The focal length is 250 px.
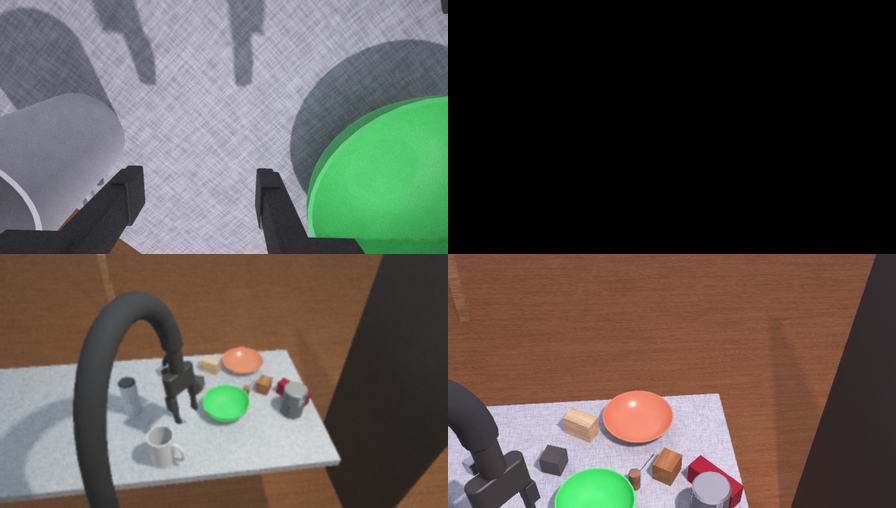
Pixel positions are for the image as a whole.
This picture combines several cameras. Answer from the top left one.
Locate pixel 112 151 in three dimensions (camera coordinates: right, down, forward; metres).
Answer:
(-0.085, 0.018, 0.193)

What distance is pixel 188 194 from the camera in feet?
0.770

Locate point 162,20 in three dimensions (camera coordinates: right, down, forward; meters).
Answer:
(-0.044, -0.077, 0.184)

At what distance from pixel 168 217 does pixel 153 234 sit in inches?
1.04

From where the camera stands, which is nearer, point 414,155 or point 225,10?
point 225,10

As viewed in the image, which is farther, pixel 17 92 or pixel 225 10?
pixel 17 92

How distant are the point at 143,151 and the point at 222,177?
0.074m

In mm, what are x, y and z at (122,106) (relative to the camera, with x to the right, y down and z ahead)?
(-83, -17, 206)

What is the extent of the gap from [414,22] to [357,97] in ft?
0.209

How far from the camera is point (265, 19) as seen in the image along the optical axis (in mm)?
183

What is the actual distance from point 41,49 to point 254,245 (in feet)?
0.825

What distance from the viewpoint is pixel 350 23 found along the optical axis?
18.3 cm

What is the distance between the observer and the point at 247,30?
0.608ft

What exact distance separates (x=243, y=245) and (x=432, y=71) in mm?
222

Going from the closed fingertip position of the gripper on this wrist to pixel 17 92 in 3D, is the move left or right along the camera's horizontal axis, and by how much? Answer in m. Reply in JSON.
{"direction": "left", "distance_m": 0.153}

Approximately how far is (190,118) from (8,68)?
0.146 metres

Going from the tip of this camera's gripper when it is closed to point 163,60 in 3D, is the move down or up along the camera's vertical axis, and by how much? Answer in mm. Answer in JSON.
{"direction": "up", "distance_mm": 82}

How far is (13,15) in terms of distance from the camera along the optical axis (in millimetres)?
184

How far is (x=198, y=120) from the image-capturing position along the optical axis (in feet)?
0.688

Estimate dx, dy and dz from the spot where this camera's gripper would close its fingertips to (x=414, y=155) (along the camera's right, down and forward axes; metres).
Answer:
(0.174, -0.007, 0.081)

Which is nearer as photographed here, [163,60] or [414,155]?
[163,60]

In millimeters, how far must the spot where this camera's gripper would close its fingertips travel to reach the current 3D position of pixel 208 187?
101

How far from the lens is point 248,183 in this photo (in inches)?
9.05

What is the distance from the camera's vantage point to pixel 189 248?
10.12 inches

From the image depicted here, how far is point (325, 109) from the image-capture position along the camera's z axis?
20.5 cm
